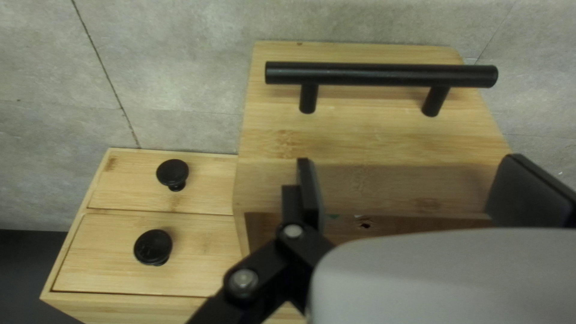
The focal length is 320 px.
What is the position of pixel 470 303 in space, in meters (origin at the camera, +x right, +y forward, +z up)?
(0.038, 0.066, -0.028)

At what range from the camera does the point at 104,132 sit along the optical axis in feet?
1.12

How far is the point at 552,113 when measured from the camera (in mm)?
305

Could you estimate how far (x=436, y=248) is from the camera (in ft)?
0.26

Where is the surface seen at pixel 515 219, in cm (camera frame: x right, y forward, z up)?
(9.6, 13.6, -2.3)

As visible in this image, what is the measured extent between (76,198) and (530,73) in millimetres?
546

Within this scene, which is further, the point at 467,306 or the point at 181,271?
the point at 181,271

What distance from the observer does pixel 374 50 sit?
235 millimetres

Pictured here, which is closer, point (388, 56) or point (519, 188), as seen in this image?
point (519, 188)

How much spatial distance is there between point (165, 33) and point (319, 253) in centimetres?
22.6

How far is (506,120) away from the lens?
1.033ft

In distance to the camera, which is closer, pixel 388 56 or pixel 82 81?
pixel 388 56

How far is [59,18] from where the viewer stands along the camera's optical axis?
241mm

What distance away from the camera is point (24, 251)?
0.55 meters

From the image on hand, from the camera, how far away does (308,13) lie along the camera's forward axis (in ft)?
0.77

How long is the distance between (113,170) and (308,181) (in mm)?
287

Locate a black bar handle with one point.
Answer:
(381, 74)

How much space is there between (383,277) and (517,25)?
253 millimetres
